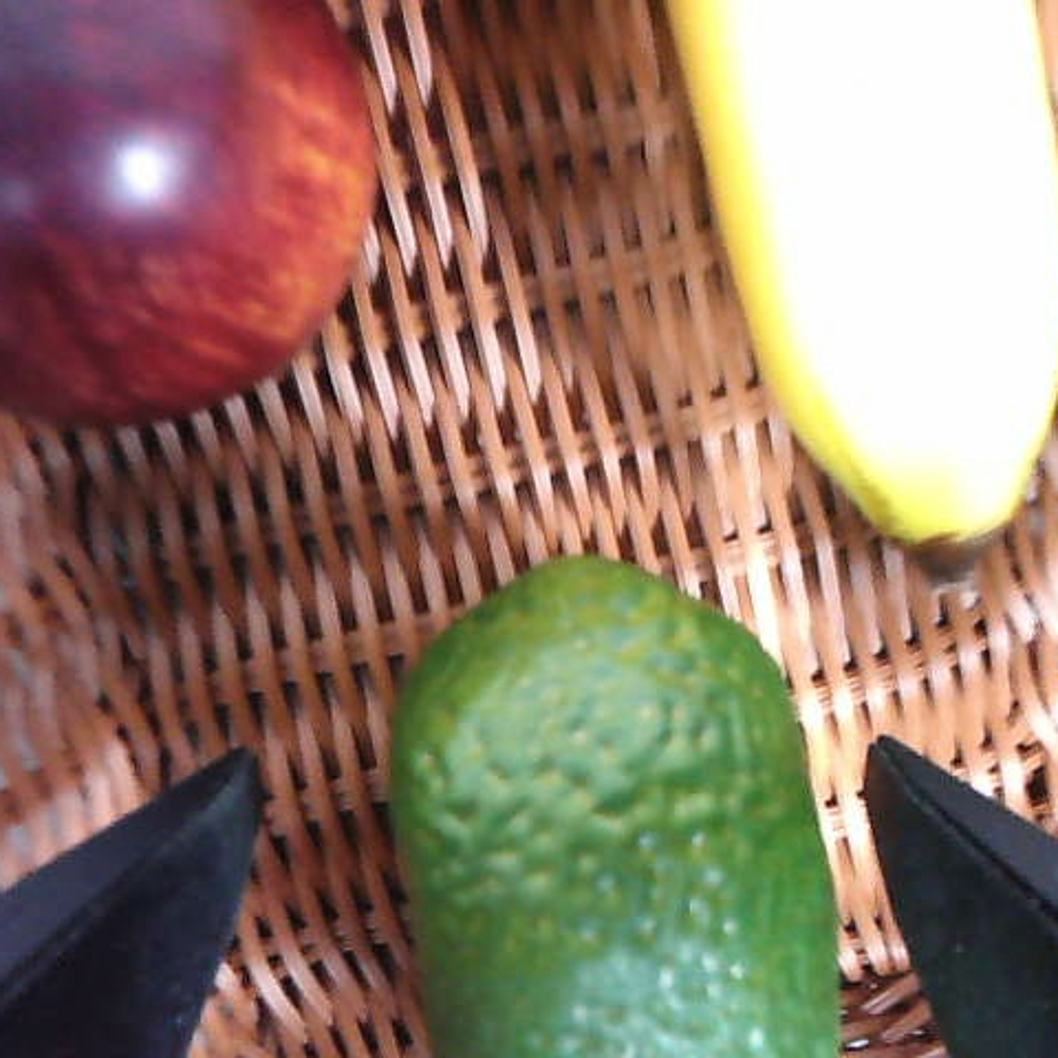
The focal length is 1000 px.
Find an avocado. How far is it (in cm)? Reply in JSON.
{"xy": [607, 832], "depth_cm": 10.7}
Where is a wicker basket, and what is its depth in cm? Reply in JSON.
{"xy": [89, 611], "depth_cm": 14.7}
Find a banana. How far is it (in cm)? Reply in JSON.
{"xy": [876, 133], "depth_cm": 11.2}
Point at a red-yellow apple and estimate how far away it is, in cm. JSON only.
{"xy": [113, 197], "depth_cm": 9.4}
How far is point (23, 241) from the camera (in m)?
0.09
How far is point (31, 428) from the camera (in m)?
0.14
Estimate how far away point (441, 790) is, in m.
0.11
